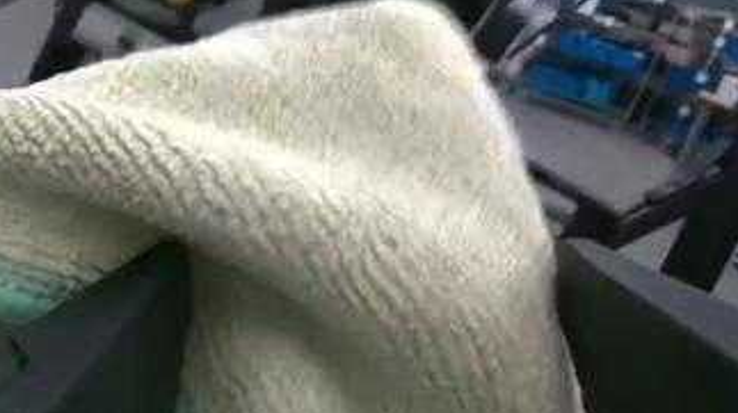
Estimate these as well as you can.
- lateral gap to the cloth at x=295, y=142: 12 millimetres left
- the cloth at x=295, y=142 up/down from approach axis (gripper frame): 22 millimetres up
